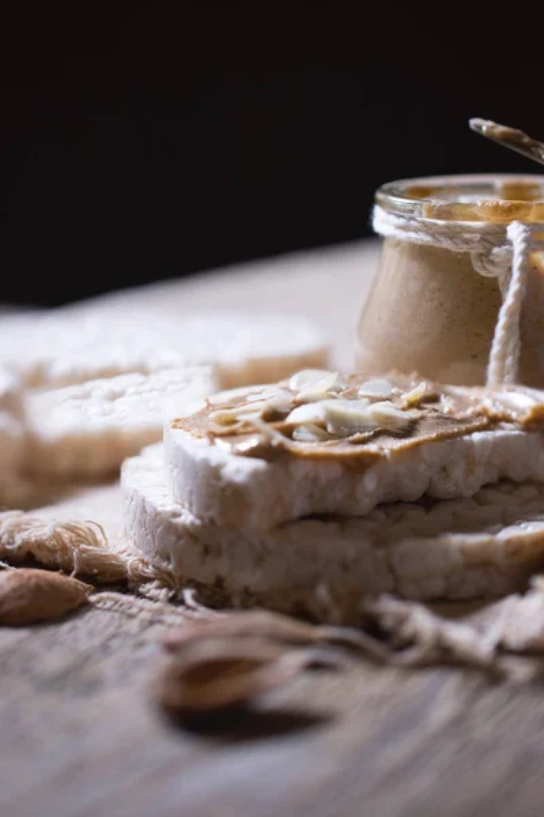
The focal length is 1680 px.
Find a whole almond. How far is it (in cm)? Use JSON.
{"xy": [226, 674], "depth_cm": 28.3}
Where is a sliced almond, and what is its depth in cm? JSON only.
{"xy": [347, 417], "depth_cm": 32.4}
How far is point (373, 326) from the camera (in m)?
0.388
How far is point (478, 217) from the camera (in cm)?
36.5
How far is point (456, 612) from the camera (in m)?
0.308
